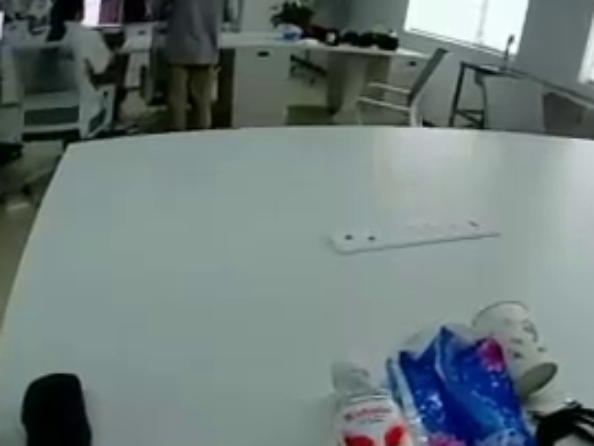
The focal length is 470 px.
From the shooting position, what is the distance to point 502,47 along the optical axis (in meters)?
3.396

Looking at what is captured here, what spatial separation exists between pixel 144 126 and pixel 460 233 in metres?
2.813

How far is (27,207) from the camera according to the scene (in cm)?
255.8

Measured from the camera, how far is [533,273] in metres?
0.606

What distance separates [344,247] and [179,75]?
2.489m

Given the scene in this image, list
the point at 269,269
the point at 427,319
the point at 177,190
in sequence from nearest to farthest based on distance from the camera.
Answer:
1. the point at 427,319
2. the point at 269,269
3. the point at 177,190

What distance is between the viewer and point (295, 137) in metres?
1.086

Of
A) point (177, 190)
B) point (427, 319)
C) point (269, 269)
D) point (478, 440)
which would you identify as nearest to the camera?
point (478, 440)

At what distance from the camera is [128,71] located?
10.356ft

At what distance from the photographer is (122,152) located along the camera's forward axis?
3.131 ft

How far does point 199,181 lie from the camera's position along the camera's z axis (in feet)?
2.722

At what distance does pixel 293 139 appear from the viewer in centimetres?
107.3

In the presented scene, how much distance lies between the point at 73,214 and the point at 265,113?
9.370ft

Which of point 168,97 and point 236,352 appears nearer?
point 236,352

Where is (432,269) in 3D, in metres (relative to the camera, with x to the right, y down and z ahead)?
(0.182, 0.062, 0.607)

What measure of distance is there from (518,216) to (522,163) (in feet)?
1.250

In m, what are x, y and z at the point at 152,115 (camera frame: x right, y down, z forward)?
(-1.038, -0.757, 3.117)

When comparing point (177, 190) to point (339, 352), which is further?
point (177, 190)

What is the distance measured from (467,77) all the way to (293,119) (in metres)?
1.489

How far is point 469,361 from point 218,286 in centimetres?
30.1

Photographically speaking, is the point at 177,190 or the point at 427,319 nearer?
the point at 427,319

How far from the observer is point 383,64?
357.1 cm

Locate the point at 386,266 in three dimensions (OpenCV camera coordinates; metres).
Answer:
(0.118, 0.058, 0.606)
